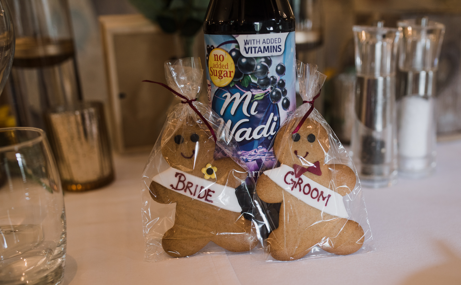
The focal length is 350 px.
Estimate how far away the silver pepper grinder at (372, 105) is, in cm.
62.9
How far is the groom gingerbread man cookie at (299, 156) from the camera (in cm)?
45.3
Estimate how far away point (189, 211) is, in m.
0.461
